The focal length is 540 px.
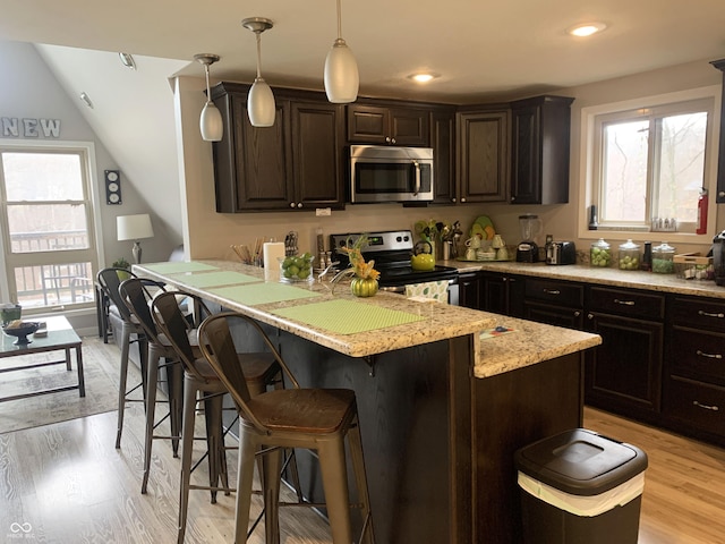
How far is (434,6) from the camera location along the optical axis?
2396 millimetres

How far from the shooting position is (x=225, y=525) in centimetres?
245

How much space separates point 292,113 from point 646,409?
301cm

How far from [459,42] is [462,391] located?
2.08 meters

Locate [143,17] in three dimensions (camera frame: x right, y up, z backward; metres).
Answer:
(-1.00, 1.16, -2.46)

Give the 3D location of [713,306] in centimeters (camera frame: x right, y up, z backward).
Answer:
(194, -19, -300)

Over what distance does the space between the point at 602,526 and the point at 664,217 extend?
9.68 feet

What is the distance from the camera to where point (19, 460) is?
10.3 feet

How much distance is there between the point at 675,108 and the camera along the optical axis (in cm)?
373

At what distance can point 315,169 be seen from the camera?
154 inches

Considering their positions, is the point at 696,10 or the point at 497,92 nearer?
the point at 696,10

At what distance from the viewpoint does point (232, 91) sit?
139 inches

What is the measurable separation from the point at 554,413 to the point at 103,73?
431 cm

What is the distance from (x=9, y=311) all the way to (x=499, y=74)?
4182 millimetres

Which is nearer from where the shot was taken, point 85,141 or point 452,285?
point 452,285

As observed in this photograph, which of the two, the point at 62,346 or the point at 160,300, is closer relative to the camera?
the point at 160,300

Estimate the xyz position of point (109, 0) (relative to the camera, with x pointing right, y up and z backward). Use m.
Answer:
(-1.05, 1.13, -2.25)

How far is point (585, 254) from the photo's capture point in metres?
4.33

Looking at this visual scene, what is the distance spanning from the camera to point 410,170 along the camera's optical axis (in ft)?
14.2

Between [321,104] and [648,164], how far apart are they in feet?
7.99

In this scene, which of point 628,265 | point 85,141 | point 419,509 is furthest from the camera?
point 85,141

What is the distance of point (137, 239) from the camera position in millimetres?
6391

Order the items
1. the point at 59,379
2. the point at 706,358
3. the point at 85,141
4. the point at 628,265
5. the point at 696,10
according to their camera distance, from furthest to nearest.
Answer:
the point at 85,141
the point at 59,379
the point at 628,265
the point at 706,358
the point at 696,10
